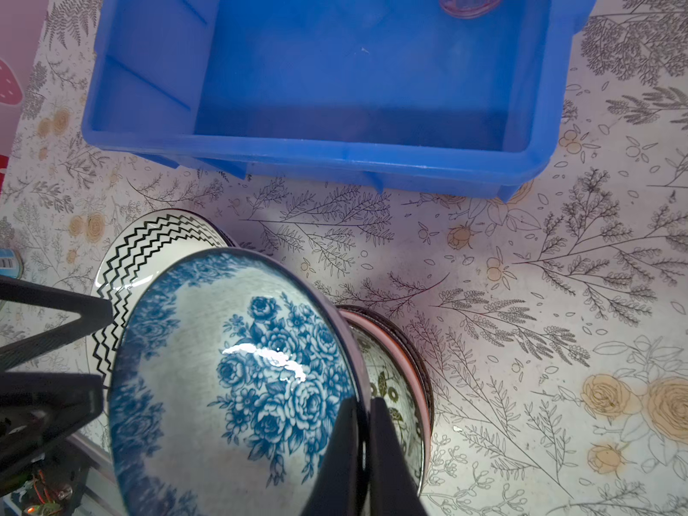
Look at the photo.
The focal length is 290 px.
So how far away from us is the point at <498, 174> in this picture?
13.9 cm
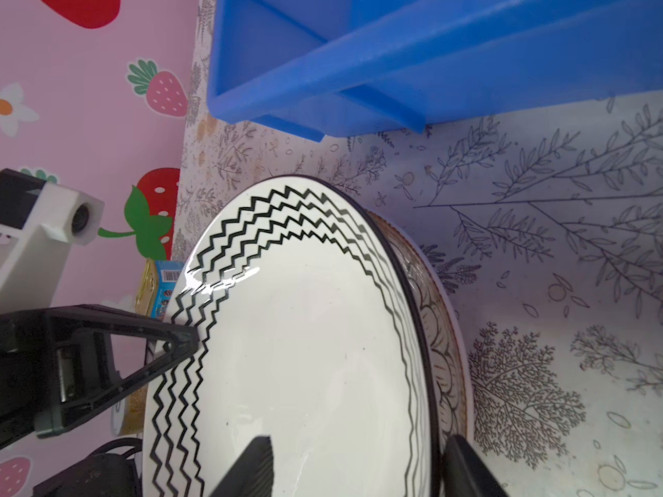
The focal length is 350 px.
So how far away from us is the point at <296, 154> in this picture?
32.4 cm
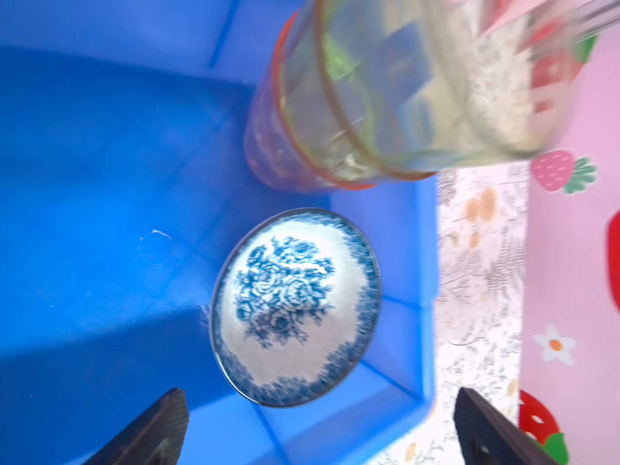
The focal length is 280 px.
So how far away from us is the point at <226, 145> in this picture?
20.2 cm
